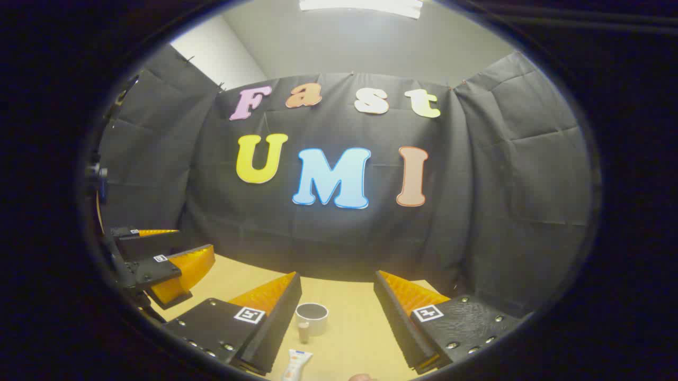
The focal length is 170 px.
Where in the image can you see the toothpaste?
[296,365]

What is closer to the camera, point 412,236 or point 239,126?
point 412,236

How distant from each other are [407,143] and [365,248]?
22.35 inches

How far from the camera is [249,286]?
1.479 feet

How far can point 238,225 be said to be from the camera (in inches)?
29.84

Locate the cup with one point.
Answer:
[311,318]

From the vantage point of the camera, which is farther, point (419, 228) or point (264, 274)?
point (419, 228)

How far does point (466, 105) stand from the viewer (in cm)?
64.1

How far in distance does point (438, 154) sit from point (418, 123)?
8.35 inches

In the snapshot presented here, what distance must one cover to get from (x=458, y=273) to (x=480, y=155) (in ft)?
2.20

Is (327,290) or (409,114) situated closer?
(327,290)

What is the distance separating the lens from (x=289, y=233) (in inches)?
28.64

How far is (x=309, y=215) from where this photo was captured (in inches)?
28.55

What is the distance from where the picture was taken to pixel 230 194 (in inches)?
30.72

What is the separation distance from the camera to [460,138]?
66.1cm

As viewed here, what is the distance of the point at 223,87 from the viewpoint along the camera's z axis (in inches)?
35.78

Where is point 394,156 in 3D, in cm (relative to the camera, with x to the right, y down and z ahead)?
(23.9, -19.1, 70.5)

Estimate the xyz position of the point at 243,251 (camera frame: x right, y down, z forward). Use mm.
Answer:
(-504, 331, 739)

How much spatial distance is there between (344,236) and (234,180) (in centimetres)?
65.5
